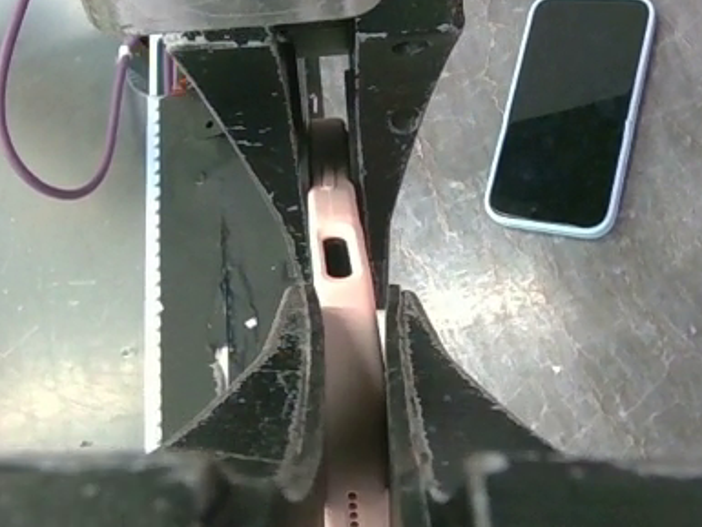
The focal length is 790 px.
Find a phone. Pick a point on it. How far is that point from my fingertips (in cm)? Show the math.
Where the fingertips would meet: pixel (361, 308), depth ≈ 14.9 cm
Phone: pixel (577, 86), depth ≈ 46.5 cm
Forward = object depth - fingertip depth = 46.5 - 14.9 = 31.6 cm
Right of the fingertips ≈ 12.3 cm
Down from the fingertips ≈ -9.4 cm
Total distance = sqrt(forward^2 + right^2 + down^2) = sqrt(31.6^2 + 12.3^2 + (-9.4)^2) = 35.2 cm
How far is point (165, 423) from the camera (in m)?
0.516
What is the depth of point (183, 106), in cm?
59.7
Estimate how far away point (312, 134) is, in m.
0.211
